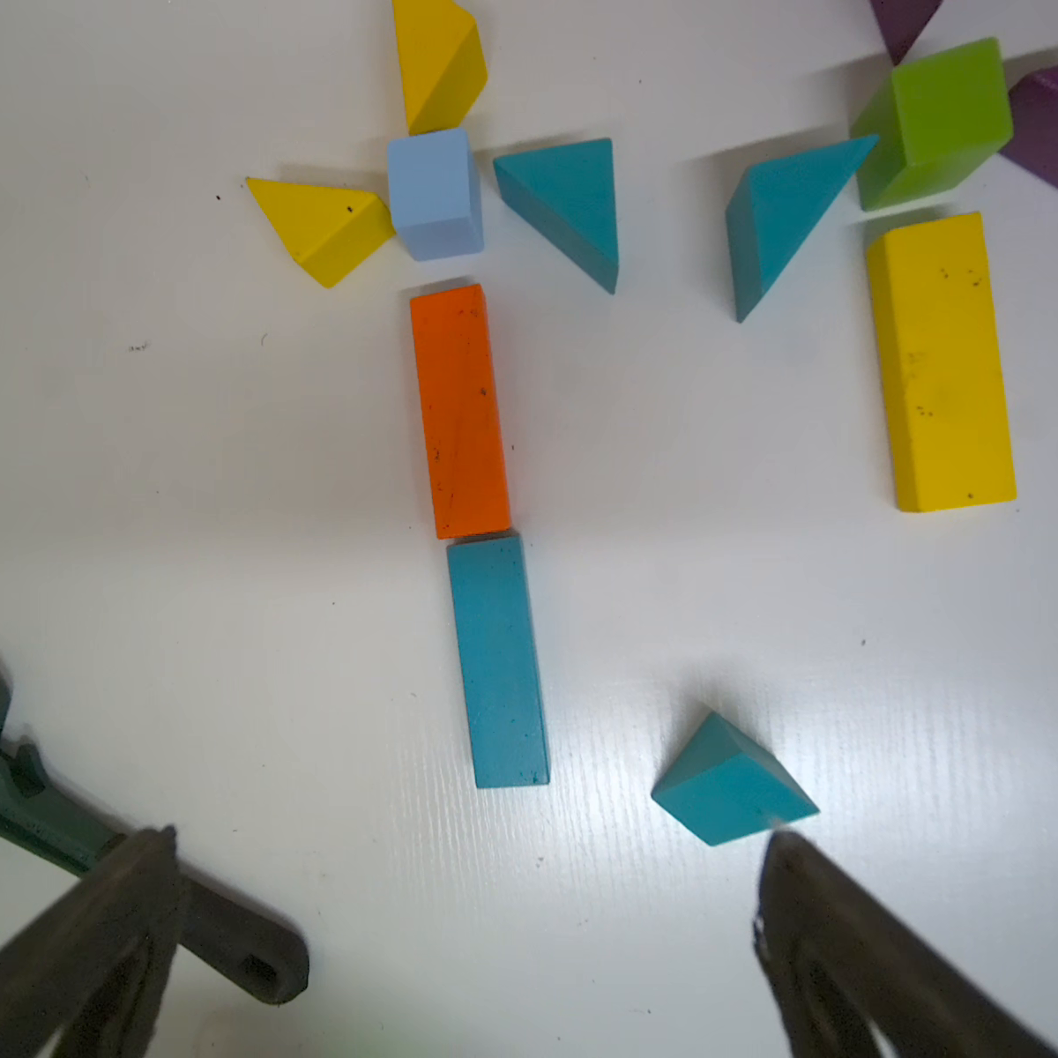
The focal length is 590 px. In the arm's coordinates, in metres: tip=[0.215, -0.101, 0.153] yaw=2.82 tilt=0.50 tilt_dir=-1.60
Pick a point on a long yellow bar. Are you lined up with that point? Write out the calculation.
Long yellow bar: at (931, 288)
Spot straight below the gripper: (522, 672)
Gap right in the picture: about 0.137 m
Gap up in the picture: about 0.126 m
Picture right, in the arm's axes = (cos(yaw), sin(yaw)) = (cos(2.82), sin(2.82)) = (-0.949, 0.316)
Picture up, in the arm's axes = (-sin(yaw), cos(yaw)) = (-0.316, -0.949)
Move = gap right * picture right + gap up * picture up = 0.137 * (-0.949, 0.316) + 0.126 * (-0.316, -0.949) = (-0.170, -0.076) m
New position = tip + move = (0.215, -0.101) + (-0.170, -0.076) = (0.045, -0.177) m
Distance to move = sqrt((-0.170)^2 + (-0.076)^2) = 0.186 m
Lined up (within 0.02 m)? 0.186 >= 0.02, so no
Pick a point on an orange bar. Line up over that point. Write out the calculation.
Orange bar: at (449, 317)
Spot straight below the gripper: (522, 672)
Gap right in the picture: about -0.028 m
Gap up in the picture: about 0.128 m
Picture right, in the arm's axes = (cos(yaw), sin(yaw)) = (cos(2.82), sin(2.82)) = (-0.949, 0.316)
Picture up, in the arm's axes = (-sin(yaw), cos(yaw)) = (-0.316, -0.949)
Move = gap right * picture right + gap up * picture up = -0.028 * (-0.949, 0.316) + 0.128 * (-0.316, -0.949) = (-0.014, -0.130) m
New position = tip + move = (0.215, -0.101) + (-0.014, -0.130) = (0.201, -0.231) m
Distance to move = sqrt((-0.014)^2 + (-0.130)^2) = 0.131 m
Lined up before moving (within 0.02 m)? 0.131 >= 0.02, so no
